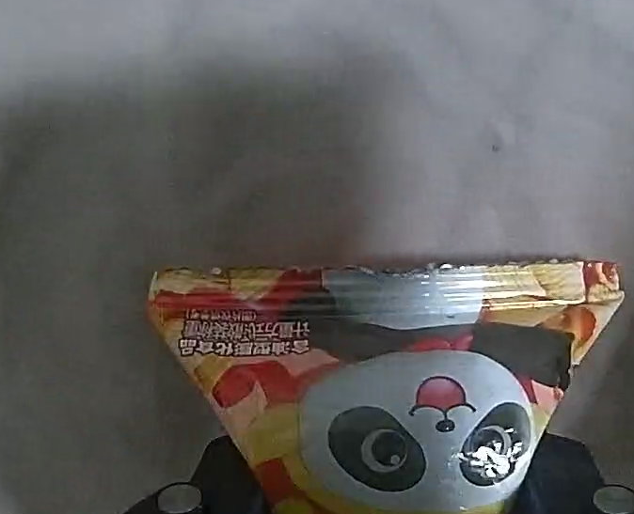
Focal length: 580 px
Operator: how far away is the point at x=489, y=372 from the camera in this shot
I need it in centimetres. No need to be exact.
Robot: 8
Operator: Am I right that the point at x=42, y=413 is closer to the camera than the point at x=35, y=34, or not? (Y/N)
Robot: N
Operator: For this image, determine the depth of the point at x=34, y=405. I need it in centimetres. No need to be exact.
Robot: 13
